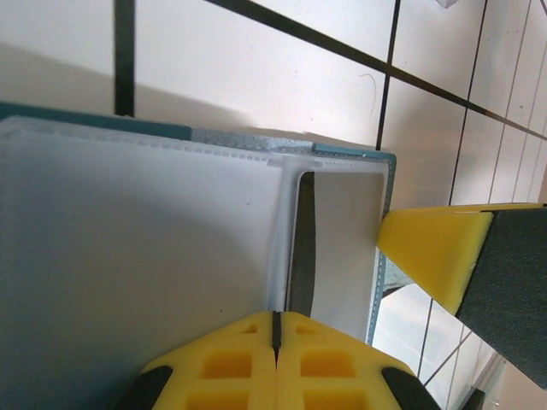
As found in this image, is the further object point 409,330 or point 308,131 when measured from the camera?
point 409,330

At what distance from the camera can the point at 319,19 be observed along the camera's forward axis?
0.097 metres

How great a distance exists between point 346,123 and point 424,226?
0.046 meters

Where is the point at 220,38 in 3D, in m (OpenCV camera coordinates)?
(-0.011, -0.038, 0.076)

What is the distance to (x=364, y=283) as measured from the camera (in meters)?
0.135

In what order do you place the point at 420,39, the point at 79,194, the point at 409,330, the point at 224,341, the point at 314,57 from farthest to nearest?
the point at 409,330 → the point at 420,39 → the point at 314,57 → the point at 224,341 → the point at 79,194

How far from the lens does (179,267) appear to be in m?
0.069

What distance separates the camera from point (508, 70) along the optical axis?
24.6 cm

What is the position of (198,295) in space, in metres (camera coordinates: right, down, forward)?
(-0.016, 0.019, 0.074)

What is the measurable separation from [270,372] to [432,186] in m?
0.157

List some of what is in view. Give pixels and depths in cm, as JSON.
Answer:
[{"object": "see-thru pocket", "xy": [154, 255], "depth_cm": 6.4}]

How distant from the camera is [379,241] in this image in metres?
0.135

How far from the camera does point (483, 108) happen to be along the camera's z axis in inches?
8.69

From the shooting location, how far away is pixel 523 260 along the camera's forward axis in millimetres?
101

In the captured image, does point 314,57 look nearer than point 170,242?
No

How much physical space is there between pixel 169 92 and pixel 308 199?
45mm

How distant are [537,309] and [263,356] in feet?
0.284

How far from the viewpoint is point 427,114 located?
161 millimetres
